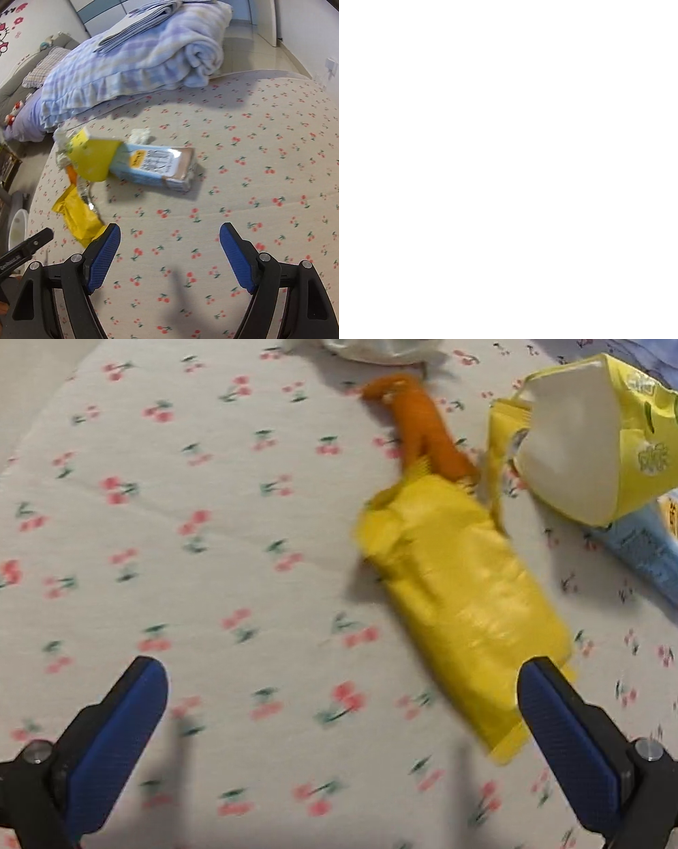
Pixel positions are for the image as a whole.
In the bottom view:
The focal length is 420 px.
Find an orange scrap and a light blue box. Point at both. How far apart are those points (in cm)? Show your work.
Orange scrap: at (420, 425), depth ≈ 18.3 cm
Light blue box: at (666, 558), depth ≈ 17.8 cm
Offset across the image ≈ 15.3 cm
Depth offset = 18.3 - 17.8 = 0.5 cm
Straight-line distance = √(offset across the image² + depth offset²) = √(15.3² + 0.5²) = 15.3 cm
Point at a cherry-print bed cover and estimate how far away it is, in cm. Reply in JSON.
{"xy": [223, 524], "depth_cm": 16.8}
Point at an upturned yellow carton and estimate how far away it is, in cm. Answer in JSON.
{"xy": [625, 442], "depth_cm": 13.2}
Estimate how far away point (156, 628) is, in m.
0.146
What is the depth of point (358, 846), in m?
0.128
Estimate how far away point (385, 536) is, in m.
0.152
